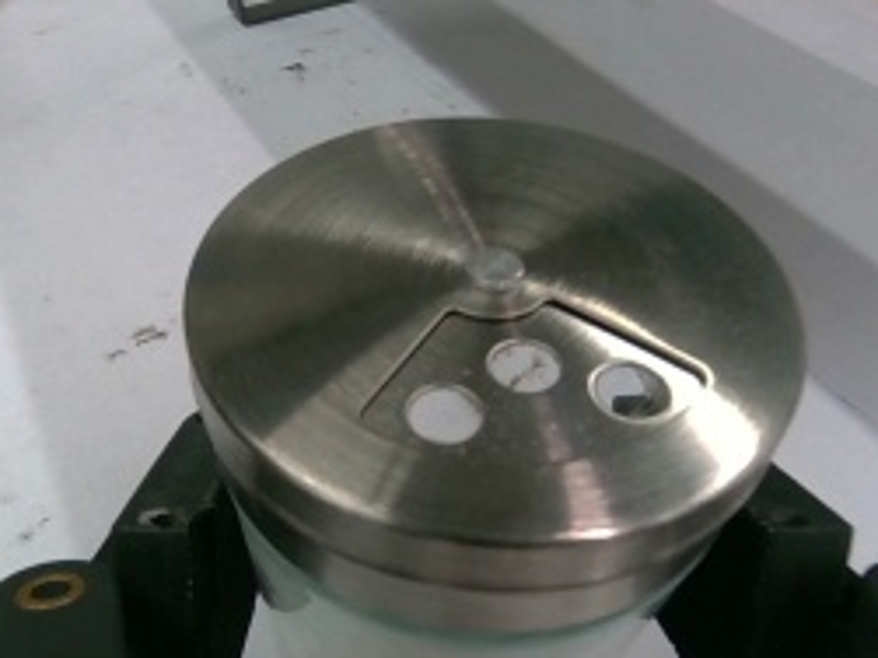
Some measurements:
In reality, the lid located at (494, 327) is 3.7cm wide.
